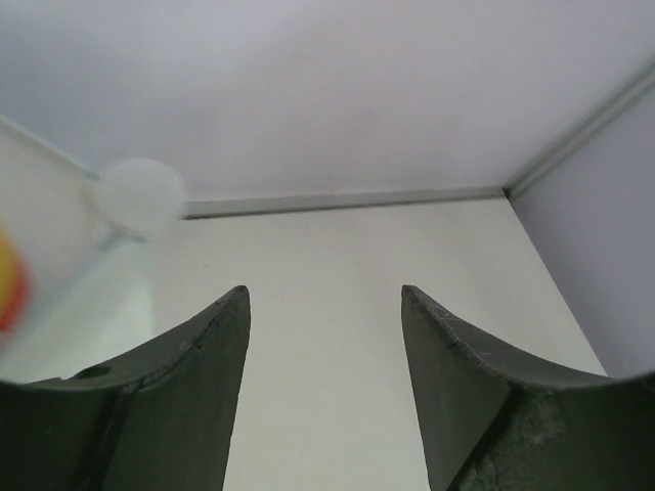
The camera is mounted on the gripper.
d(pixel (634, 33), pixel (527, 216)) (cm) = 35.1
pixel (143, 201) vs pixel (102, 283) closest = pixel (143, 201)
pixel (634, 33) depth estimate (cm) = 50.9
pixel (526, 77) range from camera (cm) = 52.5
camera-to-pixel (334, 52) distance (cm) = 40.0
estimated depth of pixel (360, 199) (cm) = 65.9
